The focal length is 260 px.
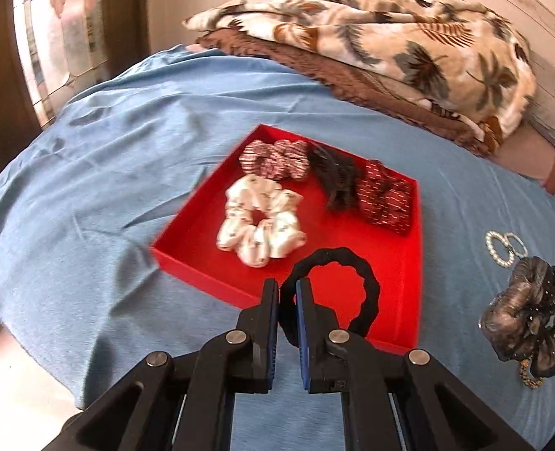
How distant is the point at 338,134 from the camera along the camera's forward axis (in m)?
0.42

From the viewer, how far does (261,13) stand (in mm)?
510

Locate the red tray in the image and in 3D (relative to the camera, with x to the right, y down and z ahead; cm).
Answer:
(206, 278), at (-5.5, 4.1, 19.3)

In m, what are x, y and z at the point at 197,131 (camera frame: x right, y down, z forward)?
(-0.125, -0.144, 0.368)

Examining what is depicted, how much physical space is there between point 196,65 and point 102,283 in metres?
0.53

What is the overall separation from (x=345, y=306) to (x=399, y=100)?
49.2 centimetres

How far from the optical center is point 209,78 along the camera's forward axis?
0.50 meters

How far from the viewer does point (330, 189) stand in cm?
29.4

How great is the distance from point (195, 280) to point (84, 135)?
0.36 m

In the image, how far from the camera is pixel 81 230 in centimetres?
23.3

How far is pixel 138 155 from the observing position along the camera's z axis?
32.3 cm

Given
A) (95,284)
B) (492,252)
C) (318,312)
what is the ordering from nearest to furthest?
(318,312) < (95,284) < (492,252)

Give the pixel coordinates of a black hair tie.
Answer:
(342,261)

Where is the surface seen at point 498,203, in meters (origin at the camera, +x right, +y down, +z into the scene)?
(0.442, -0.041, 0.374)

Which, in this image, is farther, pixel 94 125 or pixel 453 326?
pixel 94 125

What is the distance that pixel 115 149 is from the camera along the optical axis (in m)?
0.33

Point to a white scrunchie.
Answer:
[260, 227]

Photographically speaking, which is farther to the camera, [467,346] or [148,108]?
[148,108]

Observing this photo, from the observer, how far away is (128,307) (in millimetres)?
184

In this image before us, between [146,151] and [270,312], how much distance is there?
1.098 ft
